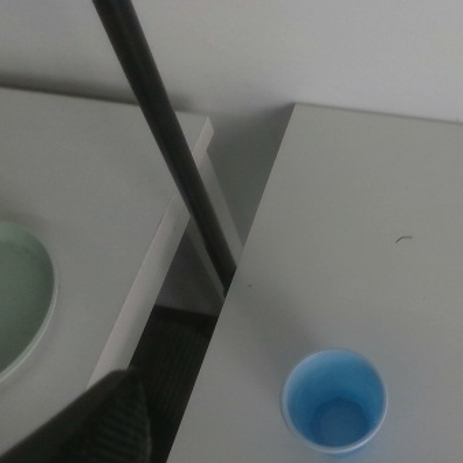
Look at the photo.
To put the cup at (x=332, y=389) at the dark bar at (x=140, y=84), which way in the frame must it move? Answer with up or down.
up
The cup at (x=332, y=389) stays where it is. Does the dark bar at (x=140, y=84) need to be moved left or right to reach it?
right
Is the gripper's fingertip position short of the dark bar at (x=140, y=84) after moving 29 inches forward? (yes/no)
No
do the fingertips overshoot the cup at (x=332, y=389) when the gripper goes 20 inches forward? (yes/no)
Yes
